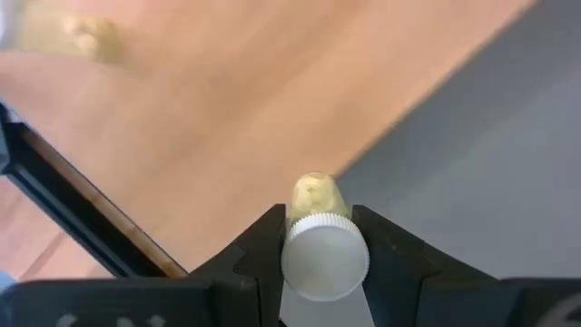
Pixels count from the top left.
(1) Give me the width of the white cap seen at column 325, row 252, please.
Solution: A gripper closing on the white cap seen at column 325, row 252 needs an opening of about 2.5 centimeters.
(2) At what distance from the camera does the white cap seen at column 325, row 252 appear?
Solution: The camera is separated from the white cap seen at column 325, row 252 by 8.4 centimeters.
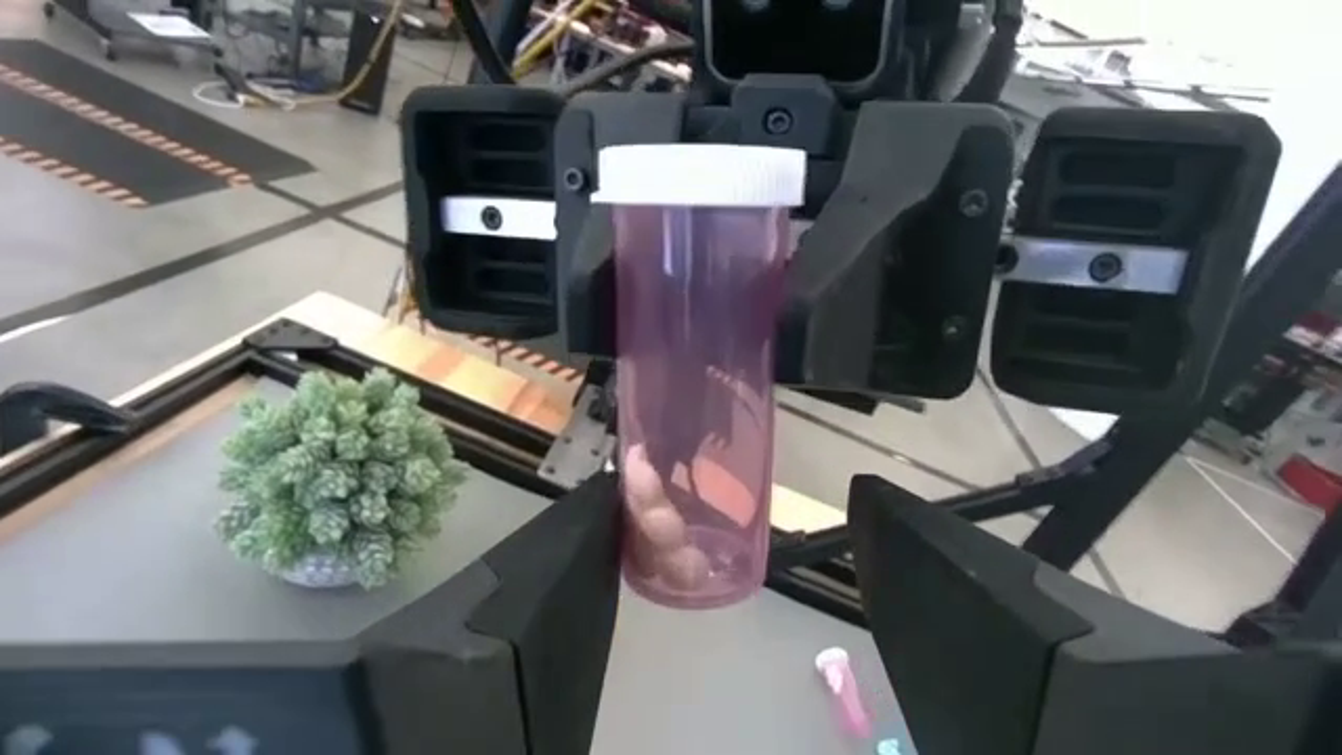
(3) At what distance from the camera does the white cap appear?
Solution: The camera is separated from the white cap by 8.1 centimeters.
